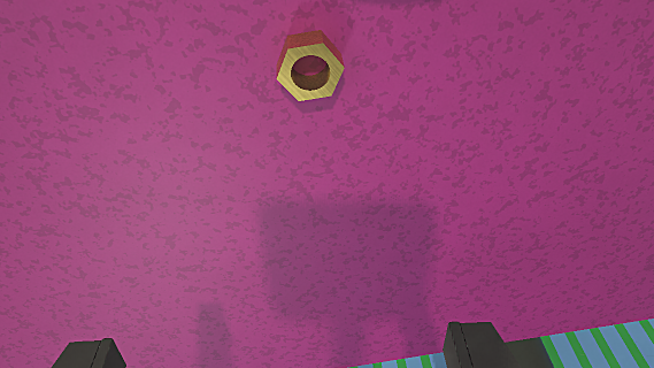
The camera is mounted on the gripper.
how much to nudge the hand left or right for the nut
Report lengths in inches.
right 0.3
Give me the fingertip distance to the spot at <623, 276>. Report lengths in inches. Just the number.
7.1
In this wrist-cam shot, is the spot at <400, 298> right of the fingers?
yes
Along the gripper's forward direction, how far do the fingertips have left to the nut in inches? Just the number.
2.4
